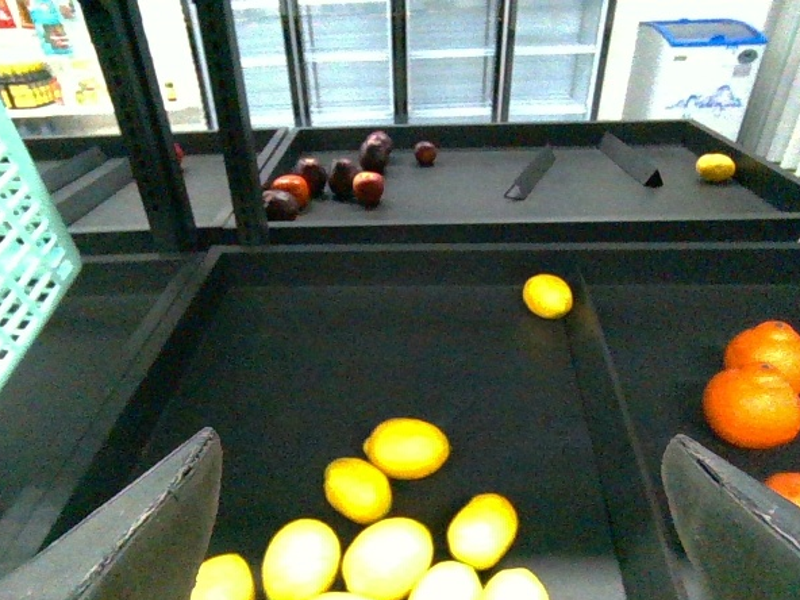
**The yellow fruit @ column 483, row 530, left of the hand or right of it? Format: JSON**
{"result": "right"}

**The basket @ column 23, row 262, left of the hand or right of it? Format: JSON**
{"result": "left"}

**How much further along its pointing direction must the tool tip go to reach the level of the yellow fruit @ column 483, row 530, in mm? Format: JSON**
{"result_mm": 268}

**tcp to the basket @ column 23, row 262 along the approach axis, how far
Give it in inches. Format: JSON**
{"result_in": 11.2}

